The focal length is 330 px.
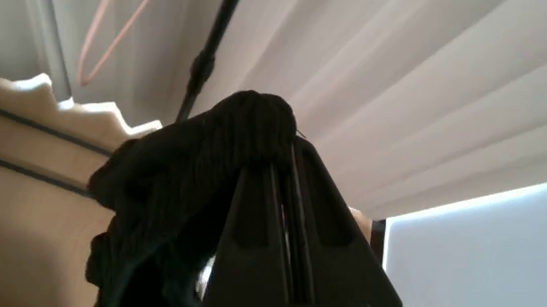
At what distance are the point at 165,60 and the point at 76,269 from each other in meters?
0.699

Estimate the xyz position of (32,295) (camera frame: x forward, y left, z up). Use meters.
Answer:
(0.882, 0.698, -0.413)

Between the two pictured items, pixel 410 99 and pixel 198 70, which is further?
pixel 410 99

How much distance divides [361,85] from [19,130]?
3.631 feet

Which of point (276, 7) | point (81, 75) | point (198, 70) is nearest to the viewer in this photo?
point (198, 70)

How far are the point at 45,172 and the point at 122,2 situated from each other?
63.4 centimetres

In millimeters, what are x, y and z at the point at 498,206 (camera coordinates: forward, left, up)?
(1052, -712, -168)

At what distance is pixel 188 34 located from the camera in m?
0.847

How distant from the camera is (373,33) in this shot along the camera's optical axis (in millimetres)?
687

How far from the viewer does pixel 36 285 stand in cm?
89.6

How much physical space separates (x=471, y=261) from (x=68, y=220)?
130.9 centimetres

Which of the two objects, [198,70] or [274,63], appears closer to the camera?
[198,70]

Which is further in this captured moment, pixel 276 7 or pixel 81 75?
pixel 81 75

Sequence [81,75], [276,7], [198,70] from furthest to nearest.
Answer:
[81,75], [276,7], [198,70]

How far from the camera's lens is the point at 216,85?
94.8 centimetres

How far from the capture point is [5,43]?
0.947 metres

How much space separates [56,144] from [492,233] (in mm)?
1464

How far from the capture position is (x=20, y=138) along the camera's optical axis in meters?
1.035

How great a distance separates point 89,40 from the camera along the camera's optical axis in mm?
871

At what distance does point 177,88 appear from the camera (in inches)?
41.77

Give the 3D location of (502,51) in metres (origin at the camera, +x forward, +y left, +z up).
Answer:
(0.650, -0.444, 0.198)

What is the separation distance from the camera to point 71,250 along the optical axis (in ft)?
3.195

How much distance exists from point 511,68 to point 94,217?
3.946 feet
